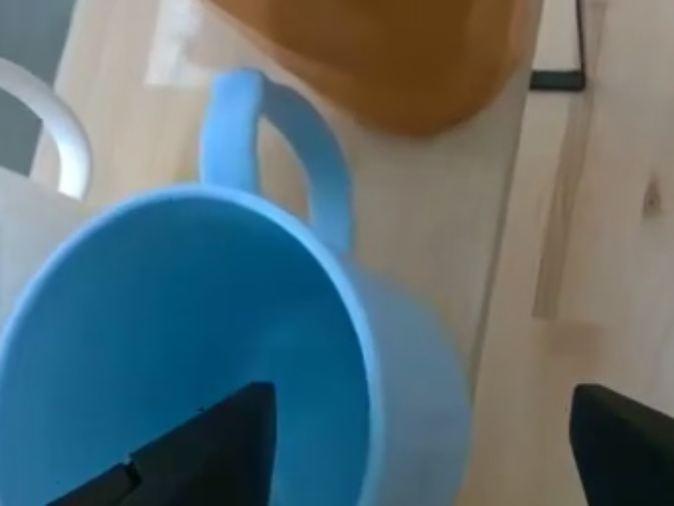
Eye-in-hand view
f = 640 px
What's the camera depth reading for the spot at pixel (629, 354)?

29.8 cm

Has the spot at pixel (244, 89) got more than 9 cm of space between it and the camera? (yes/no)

yes

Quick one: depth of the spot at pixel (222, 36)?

25.2 cm

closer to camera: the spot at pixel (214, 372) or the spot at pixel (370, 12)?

the spot at pixel (370, 12)

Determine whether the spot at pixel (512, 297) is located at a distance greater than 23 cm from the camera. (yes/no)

yes

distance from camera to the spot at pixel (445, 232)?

19.6 cm

